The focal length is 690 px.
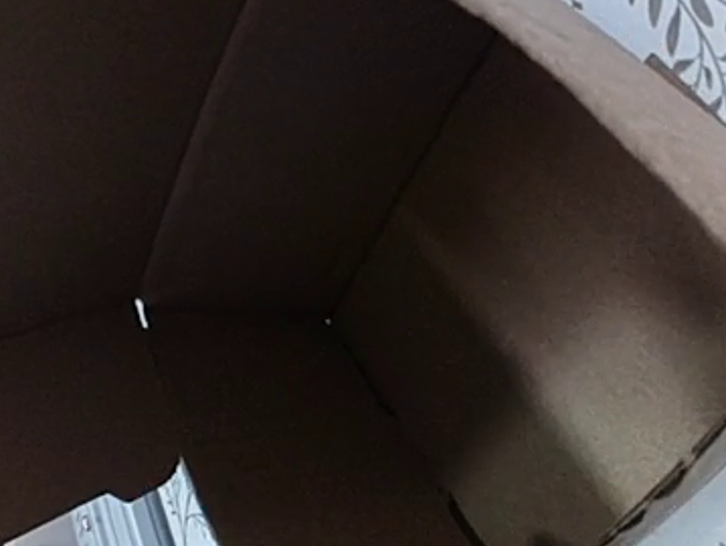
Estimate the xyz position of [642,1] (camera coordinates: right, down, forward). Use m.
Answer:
(0.056, -0.056, 0.126)

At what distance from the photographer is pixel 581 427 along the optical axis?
0.446ft

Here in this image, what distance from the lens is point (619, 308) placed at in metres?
0.129

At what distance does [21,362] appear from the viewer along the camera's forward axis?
0.468ft

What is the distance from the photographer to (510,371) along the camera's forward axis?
0.150 meters

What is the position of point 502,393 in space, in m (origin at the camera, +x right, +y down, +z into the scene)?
(0.031, 0.027, 0.151)

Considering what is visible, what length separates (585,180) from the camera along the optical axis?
0.132 m

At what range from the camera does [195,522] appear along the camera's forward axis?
28.1cm

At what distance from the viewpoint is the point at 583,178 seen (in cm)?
13.2

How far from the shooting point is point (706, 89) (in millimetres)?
115

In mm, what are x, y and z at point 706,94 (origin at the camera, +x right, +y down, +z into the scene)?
(64, -34, 115)

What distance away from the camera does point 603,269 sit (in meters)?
0.132
